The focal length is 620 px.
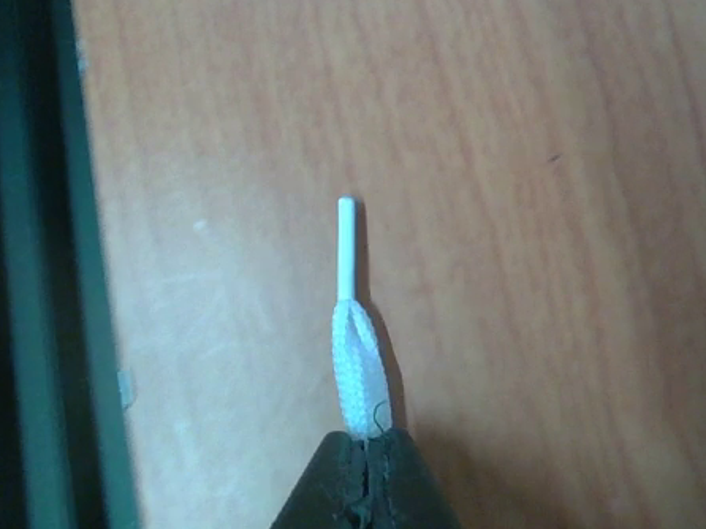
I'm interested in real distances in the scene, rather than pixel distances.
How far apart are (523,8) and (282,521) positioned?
9.3cm

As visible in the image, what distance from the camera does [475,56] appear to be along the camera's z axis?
0.357 ft

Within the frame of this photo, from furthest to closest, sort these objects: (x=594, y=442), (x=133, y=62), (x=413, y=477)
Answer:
(x=133, y=62) → (x=594, y=442) → (x=413, y=477)

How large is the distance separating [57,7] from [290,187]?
0.211 feet

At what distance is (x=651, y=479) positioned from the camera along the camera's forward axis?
3.73 inches

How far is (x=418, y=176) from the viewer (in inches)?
4.21

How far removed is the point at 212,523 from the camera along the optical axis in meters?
0.103

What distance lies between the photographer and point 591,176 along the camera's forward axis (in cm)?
10.3

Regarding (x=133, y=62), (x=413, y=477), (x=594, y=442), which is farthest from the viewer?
(x=133, y=62)

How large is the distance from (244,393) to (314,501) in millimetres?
41

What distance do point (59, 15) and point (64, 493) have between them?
9.2cm

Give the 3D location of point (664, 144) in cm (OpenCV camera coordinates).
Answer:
(5.2, -2.0, 10.2)

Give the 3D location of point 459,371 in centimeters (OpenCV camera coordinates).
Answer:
(1.7, 1.7, 10.1)

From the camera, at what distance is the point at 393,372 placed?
10.3 centimetres

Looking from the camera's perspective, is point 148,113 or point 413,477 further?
point 148,113

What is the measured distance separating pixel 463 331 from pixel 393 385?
1.4cm

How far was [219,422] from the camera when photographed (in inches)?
4.15

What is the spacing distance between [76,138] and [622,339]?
10.4 centimetres

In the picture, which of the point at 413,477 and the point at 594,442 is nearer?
the point at 413,477

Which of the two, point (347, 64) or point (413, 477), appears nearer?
point (413, 477)

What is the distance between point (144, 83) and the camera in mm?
117

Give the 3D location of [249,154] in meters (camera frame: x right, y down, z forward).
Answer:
(-0.019, -0.020, 0.112)

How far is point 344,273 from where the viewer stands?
104mm
